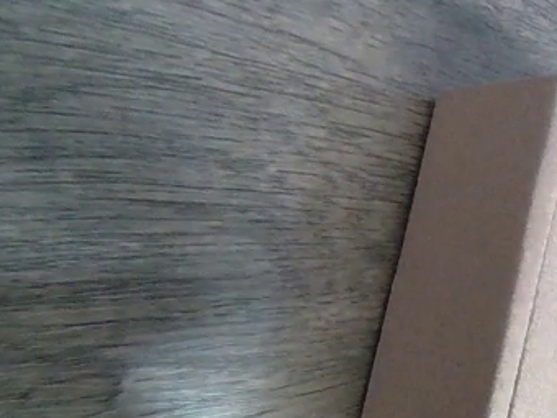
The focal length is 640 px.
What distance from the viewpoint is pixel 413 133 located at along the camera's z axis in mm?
137

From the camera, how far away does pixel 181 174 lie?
0.349 feet

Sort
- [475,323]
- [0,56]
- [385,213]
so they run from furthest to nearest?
[385,213] > [475,323] > [0,56]

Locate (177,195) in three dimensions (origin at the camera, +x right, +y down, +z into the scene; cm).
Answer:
(-1.6, -0.2, 10.6)

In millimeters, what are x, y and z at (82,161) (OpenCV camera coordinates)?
(-28, -7, 97)

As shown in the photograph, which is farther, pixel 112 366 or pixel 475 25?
pixel 475 25

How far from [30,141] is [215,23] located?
0.036 meters

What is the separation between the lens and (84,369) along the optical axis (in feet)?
0.322

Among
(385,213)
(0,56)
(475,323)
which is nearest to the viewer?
(0,56)

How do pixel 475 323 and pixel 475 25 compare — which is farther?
pixel 475 25

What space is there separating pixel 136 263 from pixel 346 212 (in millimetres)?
44

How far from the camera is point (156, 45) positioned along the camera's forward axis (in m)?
0.103

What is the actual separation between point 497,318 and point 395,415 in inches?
1.15

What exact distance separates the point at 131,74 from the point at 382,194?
0.056 m

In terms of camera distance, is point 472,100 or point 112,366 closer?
point 112,366

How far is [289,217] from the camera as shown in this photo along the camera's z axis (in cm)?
11.9

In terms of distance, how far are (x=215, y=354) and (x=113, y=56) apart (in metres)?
0.051

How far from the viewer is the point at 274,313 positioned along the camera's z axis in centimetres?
11.8

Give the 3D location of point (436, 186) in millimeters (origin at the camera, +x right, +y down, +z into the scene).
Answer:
(32, -5, 130)

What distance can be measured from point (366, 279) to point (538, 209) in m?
0.037

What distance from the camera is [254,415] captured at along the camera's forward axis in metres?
0.116

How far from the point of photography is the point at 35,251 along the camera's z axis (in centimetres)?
9.4

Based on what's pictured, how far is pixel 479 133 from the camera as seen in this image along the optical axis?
0.406 ft
